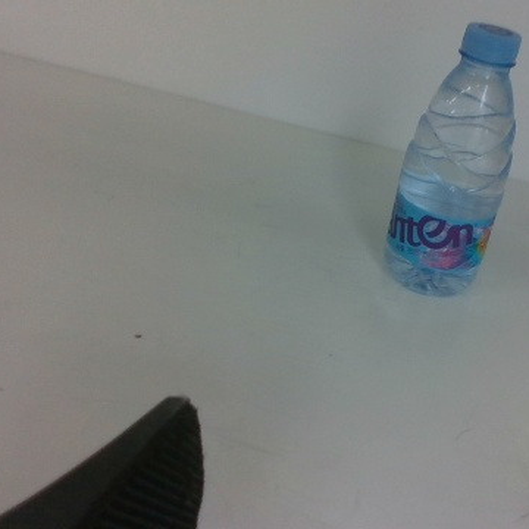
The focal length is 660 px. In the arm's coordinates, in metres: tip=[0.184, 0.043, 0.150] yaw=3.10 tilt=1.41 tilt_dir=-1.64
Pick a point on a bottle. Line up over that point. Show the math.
Bottle: at (454, 168)
Spot straight below the gripper: below the image
Error right in the image ≈ 0.055 m
Error up in the image ≈ 0.272 m
Image right, in the arm's axes = (cos(yaw), sin(yaw)) = (cos(3.10), sin(3.10)) = (-0.999, 0.042)
Image up, in the arm's axes = (-sin(yaw), cos(yaw)) = (-0.042, -0.999)
Move = error right × image right + error up × image up = 0.055 × (-0.999, 0.042) + 0.272 × (-0.042, -0.999) = (-0.066, -0.269) m
Target = tip + move = (0.184, 0.043) + (-0.066, -0.269) = (0.118, -0.226) m
Distance to move = √((-0.066)² + (-0.269)²) = 0.277 m
Already lined up (within 0.02 m)? 0.277 ≥ 0.02, so no
